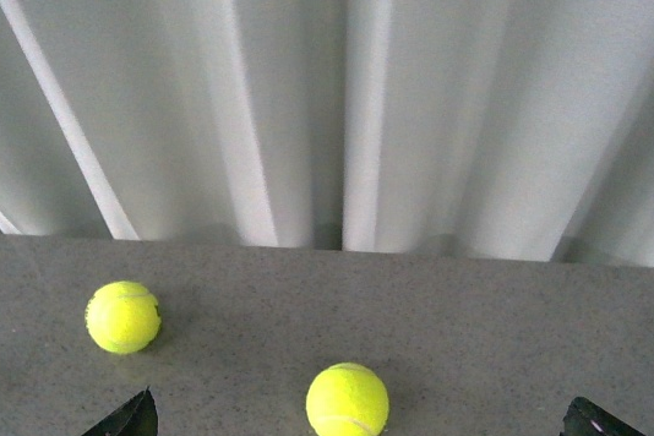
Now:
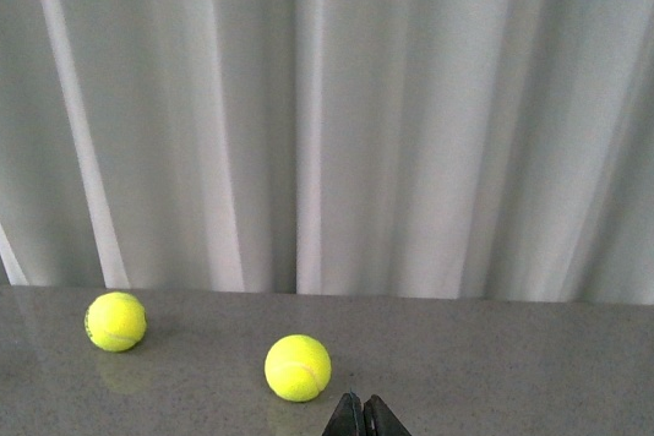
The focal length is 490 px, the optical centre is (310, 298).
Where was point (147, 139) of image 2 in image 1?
[134, 58]
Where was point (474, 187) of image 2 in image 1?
[607, 134]
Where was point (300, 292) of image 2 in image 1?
[348, 247]
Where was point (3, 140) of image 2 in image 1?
out of view
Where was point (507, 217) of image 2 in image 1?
[639, 159]
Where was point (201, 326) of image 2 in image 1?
[227, 306]
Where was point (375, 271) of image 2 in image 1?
[444, 221]
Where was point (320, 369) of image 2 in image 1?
[374, 420]
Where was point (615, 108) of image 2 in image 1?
out of view
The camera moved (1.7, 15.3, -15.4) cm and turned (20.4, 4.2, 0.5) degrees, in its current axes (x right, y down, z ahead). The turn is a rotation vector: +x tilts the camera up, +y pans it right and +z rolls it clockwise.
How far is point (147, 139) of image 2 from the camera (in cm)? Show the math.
Match in image 1: (134, 58)
Lens distortion: small
Corrected for the turn = (134, 58) rotated by (-20.4, -4.2, -0.5) degrees = (111, 247)
Parallax in y = 247 - 139 = 108 px
Pixels from centre = 247 - 298 = -51 px
Depth = (focal length * move down - pixels from centre * move ahead) / parallax = (490 * 15.3 - (-51) * (-15.4)) / 108 = (7497 - 785.4) / 108 = 6711.6 / 108 = 62.1 cm
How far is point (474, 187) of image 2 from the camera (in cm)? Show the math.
Match in image 1: (607, 134)
Lens distortion: small
Corrected for the turn = (607, 134) rotated by (-20.4, -4.2, -0.5) degrees = (546, 315)
Parallax in y = 315 - 187 = 128 px
Pixels from centre = 315 - 298 = 17 px
Depth = (focal length * move down - pixels from centre * move ahead) / parallax = (490 * 15.3 - 17 * (-15.4)) / 128 = (7497 - (-261.8)) / 128 = 7758.8 / 128 = 60.6 cm
